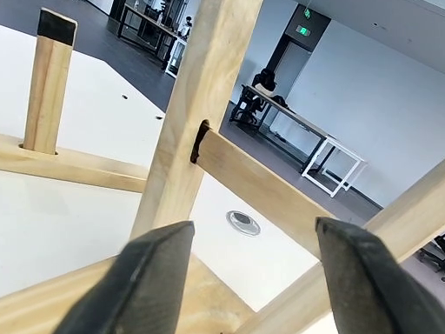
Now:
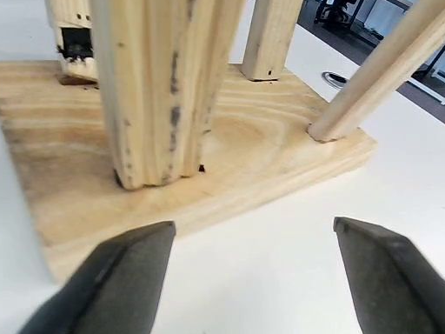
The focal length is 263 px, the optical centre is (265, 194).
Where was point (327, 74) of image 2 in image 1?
[232, 214]
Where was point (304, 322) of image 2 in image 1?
out of view
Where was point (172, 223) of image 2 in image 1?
out of view
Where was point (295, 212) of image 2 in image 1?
out of view
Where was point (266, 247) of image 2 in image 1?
out of view
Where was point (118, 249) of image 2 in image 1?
on the gripper
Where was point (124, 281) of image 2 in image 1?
on the gripper
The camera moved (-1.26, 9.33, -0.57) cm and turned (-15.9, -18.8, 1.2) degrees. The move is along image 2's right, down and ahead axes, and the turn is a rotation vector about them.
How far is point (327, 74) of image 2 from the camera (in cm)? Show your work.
Match in image 1: (232, 214)
Lens distortion: small
With the camera's turn undone = (232, 214) rotated by (15.9, 18.8, -1.2) degrees = (320, 139)
Disparity in y = 139 − 74 = 65 px
Pixels from centre = 139 − 194 = -55 px
Depth = (focal length × move down − pixels from centre × move ahead) / disparity = (263 × 9.33 − (-55) × (-0.57)) / 65 = (2453.79 − 31.35) / 65 = 2422.44 / 65 = 37.3 cm
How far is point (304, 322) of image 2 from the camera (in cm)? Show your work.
Match in image 1: out of view, so can't triangulate
Depth ≈ 13.3 cm
